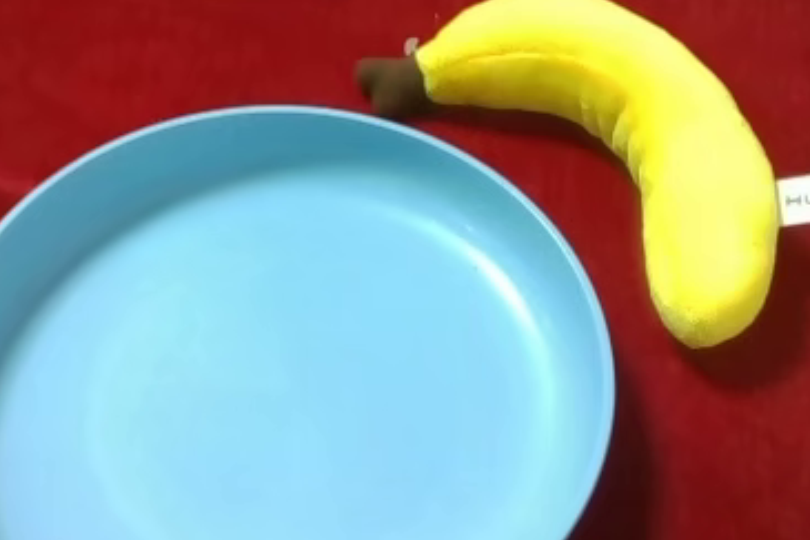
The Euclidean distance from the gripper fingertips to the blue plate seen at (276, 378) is 32.9 centimetres.
